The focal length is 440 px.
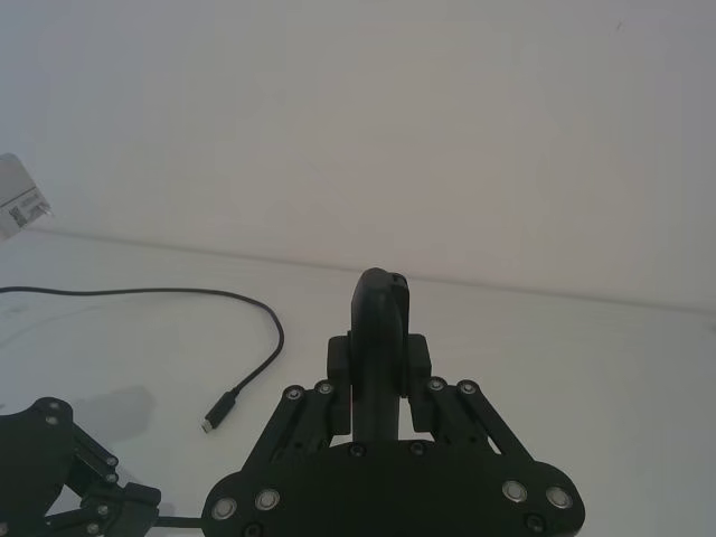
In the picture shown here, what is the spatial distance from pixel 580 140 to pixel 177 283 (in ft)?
1.562

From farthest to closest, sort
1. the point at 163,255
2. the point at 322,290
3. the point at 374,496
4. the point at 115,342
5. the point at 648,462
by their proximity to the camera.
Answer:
the point at 163,255
the point at 322,290
the point at 115,342
the point at 648,462
the point at 374,496

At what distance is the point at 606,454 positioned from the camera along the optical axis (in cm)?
29.4

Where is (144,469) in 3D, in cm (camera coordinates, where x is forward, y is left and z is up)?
(27.8, 13.7, -12.8)

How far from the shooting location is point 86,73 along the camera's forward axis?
52.9 cm

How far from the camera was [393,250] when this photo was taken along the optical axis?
0.569 metres

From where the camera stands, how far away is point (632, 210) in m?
0.496

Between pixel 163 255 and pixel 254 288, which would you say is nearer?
pixel 254 288

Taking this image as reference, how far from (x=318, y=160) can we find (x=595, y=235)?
0.342 m

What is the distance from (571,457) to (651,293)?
33.5 centimetres

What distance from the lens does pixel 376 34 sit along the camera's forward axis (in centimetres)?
45.9

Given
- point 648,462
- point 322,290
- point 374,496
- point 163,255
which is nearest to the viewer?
point 374,496

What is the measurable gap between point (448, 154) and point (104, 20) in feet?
1.380

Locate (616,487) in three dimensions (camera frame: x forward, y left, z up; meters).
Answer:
(0.274, -0.162, -0.138)

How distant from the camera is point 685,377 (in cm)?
37.1

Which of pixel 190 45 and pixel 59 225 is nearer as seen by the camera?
pixel 190 45

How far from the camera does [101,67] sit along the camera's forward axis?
20.61 inches

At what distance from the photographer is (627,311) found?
1.530ft

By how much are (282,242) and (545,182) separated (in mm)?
338

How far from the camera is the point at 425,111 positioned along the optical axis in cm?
48.6

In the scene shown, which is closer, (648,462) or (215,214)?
(648,462)

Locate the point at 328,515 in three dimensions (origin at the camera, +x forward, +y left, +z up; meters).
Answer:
(0.094, 0.007, -0.053)

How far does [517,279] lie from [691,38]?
29.9cm
